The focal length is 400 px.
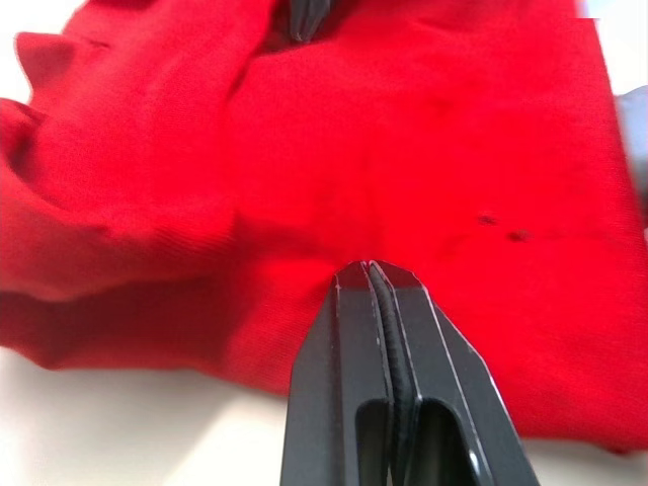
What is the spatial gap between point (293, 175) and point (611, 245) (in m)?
0.08

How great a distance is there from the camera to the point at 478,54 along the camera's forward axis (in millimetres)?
137

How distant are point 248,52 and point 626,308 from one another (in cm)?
12.5

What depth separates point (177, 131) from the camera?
100 mm

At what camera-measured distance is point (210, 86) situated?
0.11 metres

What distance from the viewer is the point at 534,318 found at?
0.292 feet

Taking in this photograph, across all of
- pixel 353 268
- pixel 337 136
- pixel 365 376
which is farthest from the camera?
pixel 337 136

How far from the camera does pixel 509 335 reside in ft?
0.29

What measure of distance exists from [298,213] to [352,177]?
0.02 meters

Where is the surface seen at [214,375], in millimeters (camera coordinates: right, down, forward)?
(-26, 31, 94)

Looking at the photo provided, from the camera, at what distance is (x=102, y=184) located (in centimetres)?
8.6

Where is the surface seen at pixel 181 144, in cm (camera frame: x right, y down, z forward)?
(-3.5, -2.4, 9.9)

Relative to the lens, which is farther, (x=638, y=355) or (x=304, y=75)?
(x=304, y=75)

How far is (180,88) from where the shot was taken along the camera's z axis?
0.11m

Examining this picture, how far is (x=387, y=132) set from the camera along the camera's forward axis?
0.391ft

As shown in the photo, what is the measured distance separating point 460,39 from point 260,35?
0.231ft

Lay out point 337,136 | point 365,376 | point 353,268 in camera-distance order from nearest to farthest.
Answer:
point 365,376 < point 353,268 < point 337,136

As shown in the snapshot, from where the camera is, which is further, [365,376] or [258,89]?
[258,89]

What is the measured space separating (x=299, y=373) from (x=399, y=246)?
5.1 centimetres

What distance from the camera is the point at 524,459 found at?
0.168ft

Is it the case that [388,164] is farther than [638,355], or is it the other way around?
[388,164]

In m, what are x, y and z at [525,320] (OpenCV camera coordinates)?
(0.046, 0.018, 0.089)
